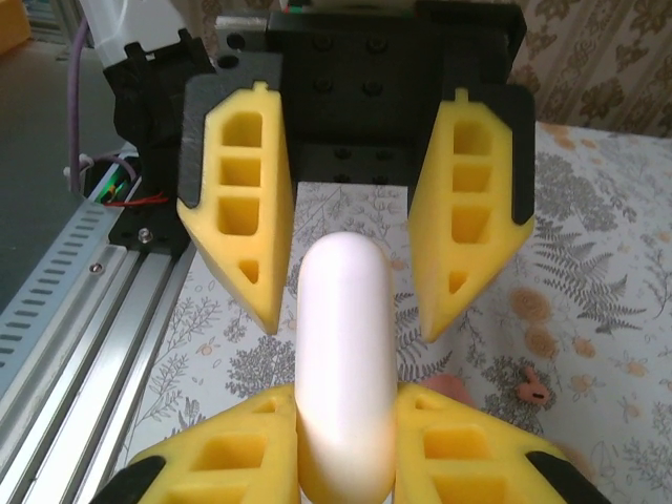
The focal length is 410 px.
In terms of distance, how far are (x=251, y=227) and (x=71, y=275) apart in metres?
0.323

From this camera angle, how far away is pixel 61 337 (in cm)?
31.8

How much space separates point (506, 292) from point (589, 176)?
268 millimetres

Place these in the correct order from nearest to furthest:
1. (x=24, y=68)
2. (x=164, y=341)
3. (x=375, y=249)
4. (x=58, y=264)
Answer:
1. (x=375, y=249)
2. (x=164, y=341)
3. (x=58, y=264)
4. (x=24, y=68)

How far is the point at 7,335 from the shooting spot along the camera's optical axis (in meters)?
0.315

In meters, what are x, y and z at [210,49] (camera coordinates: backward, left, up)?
(-0.642, 0.203, 0.318)

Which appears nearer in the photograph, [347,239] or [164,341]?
[347,239]

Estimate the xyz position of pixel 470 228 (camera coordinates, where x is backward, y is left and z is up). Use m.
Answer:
(-0.111, -0.036, 0.006)

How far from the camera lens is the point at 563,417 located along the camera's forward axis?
0.317m

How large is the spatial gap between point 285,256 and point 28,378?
29.1 centimetres

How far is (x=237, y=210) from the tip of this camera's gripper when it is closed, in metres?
0.057

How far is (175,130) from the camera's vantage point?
35.6 cm

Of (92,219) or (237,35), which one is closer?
(237,35)

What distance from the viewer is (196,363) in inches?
12.46

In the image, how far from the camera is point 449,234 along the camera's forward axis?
105mm

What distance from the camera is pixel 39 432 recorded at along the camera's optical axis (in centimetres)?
27.3

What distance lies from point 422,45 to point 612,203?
0.504m

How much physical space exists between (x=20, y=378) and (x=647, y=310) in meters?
0.546

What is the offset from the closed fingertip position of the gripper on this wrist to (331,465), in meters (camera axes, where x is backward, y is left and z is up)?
(0.019, 0.003, -0.003)

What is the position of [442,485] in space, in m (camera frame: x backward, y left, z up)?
(-0.056, -0.014, -0.032)

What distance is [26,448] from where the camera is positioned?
0.265 meters

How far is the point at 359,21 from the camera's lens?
0.120 m

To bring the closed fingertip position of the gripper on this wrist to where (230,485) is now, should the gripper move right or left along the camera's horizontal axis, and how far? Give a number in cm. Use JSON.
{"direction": "left", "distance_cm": 1.6}

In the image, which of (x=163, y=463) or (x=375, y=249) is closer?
(x=163, y=463)

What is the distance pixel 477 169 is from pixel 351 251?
0.047 metres

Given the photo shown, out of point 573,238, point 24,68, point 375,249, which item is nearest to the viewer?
point 375,249

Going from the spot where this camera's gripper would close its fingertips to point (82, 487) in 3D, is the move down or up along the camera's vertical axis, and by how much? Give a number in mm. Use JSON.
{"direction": "down", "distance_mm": 113}
